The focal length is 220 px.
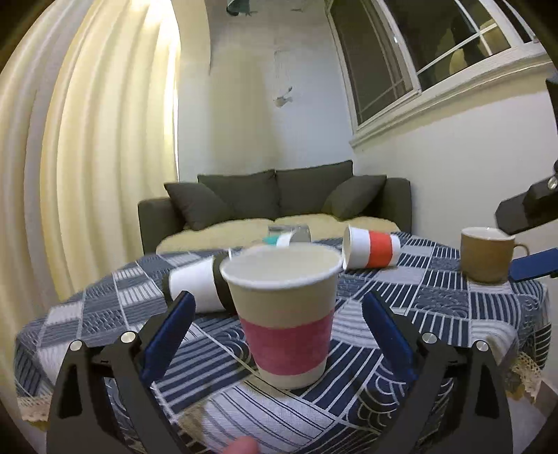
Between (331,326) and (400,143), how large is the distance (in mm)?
1093

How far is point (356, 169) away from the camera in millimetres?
1503

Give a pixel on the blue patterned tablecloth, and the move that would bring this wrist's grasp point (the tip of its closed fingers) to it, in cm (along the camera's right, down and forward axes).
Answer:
(401, 290), offset (15.9, 3.9, 11.4)

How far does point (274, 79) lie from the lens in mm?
1373

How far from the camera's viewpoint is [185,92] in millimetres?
1383

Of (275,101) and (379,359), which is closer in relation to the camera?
(379,359)

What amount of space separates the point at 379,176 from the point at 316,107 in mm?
846

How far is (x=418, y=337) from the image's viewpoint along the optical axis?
6.7 cm

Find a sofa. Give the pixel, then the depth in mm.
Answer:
[276, 203], 1395 mm

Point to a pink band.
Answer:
(286, 349)

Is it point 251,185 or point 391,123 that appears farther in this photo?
point 251,185

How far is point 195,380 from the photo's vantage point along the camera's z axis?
0.419 feet

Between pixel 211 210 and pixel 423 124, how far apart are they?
3.778 ft

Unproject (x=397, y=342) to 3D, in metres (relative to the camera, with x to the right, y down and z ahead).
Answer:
(0.048, 0.045, 0.071)

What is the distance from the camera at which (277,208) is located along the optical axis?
1398 mm

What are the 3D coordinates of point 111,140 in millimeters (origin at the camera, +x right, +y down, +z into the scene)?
(-901, -499, 801)

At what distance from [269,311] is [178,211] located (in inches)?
44.48

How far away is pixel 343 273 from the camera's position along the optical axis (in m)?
0.333

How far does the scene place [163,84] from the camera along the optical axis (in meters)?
1.251

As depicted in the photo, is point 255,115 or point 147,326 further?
point 255,115
